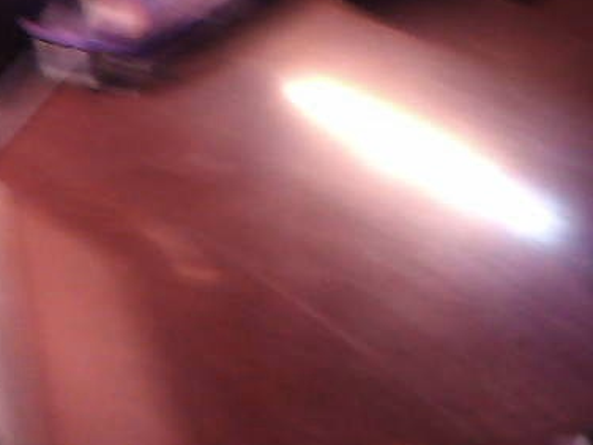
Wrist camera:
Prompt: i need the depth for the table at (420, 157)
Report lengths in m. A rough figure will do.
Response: 0.22

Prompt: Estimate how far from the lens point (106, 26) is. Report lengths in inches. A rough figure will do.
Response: 14

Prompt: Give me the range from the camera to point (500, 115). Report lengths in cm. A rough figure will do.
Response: 21

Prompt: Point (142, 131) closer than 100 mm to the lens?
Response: No.

